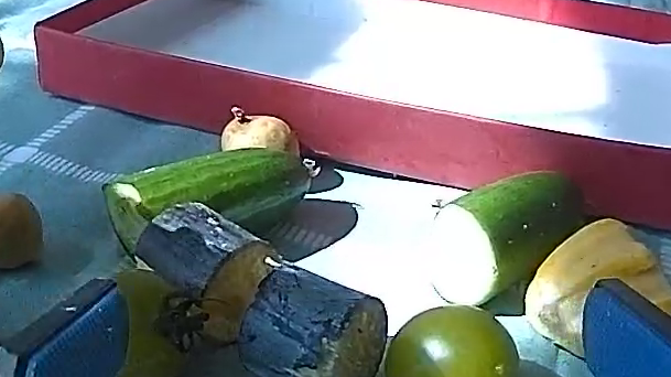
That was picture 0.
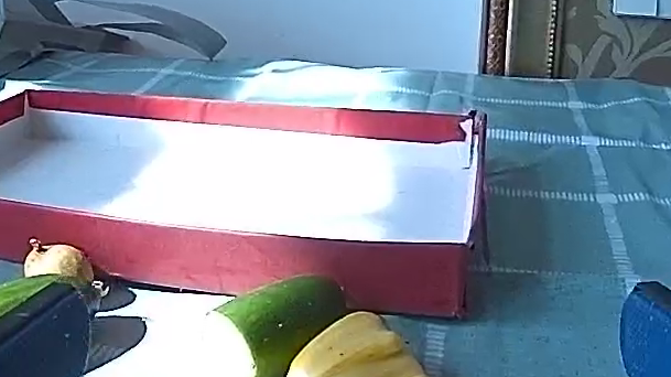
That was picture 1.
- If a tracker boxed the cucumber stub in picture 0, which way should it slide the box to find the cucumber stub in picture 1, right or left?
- left
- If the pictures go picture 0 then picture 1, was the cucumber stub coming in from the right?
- yes
